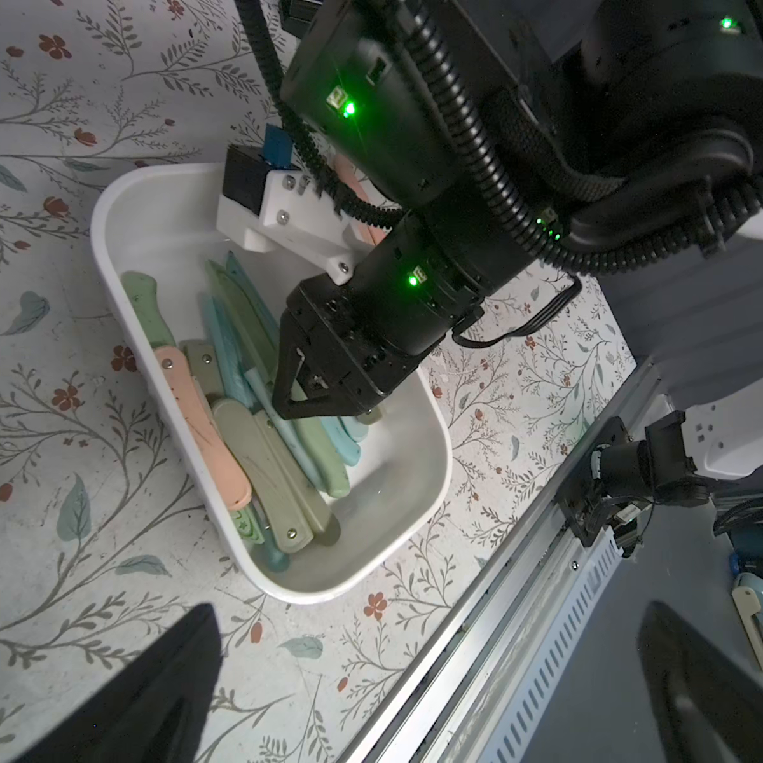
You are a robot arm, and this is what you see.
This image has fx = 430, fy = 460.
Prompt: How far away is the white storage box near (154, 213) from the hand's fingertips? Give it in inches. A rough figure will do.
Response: About 11 inches.

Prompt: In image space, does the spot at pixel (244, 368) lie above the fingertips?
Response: Yes.

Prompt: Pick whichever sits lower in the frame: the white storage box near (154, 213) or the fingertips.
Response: The fingertips.

